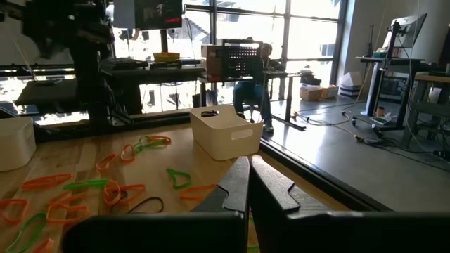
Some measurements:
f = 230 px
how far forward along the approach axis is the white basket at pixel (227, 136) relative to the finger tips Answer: 36.7 cm
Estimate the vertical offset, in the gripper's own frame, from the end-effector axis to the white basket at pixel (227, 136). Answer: 14.0 cm down
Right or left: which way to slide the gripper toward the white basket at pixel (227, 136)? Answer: Left
